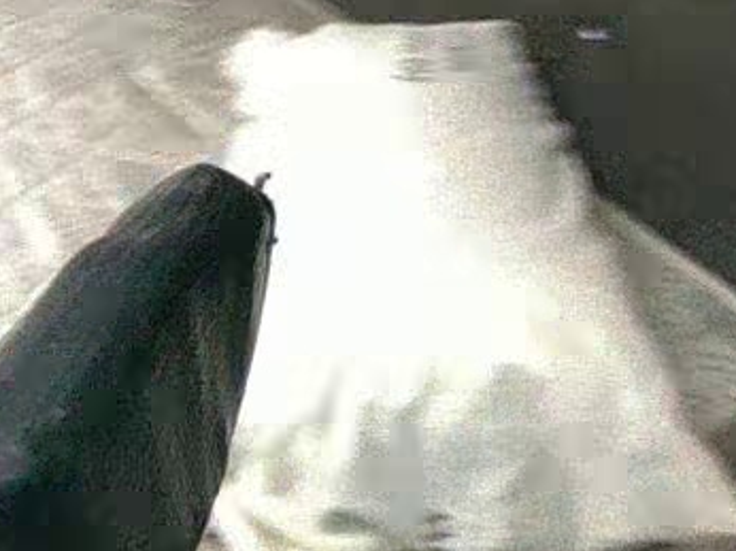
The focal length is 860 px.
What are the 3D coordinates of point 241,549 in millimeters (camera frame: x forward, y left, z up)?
(552, 73, -163)

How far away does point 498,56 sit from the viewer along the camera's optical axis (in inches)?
33.67

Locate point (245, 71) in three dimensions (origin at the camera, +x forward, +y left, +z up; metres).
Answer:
(0.877, 0.122, 0.206)

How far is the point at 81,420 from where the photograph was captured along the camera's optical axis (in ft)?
0.212

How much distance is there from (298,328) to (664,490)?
0.812 feet

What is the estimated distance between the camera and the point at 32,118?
3.228 feet

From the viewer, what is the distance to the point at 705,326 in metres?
0.762

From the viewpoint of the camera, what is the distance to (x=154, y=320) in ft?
0.239

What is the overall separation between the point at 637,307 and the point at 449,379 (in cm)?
15.1

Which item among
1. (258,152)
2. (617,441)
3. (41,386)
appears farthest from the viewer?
(258,152)

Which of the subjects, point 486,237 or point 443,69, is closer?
point 486,237

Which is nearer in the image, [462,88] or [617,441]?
[617,441]

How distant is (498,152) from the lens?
683 millimetres

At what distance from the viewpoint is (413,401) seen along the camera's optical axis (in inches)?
20.91

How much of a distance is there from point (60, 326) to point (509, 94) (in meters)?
0.745

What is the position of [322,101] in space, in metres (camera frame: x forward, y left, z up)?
(0.741, 0.039, 0.149)

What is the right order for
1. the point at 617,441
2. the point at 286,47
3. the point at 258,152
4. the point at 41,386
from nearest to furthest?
the point at 41,386, the point at 617,441, the point at 258,152, the point at 286,47

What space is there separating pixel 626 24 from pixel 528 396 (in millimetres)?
474

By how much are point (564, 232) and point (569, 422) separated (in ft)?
0.488

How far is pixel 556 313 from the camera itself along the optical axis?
0.552 m

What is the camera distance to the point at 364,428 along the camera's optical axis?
1.745 ft

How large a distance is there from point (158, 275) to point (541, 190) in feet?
1.983

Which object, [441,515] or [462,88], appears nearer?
[441,515]
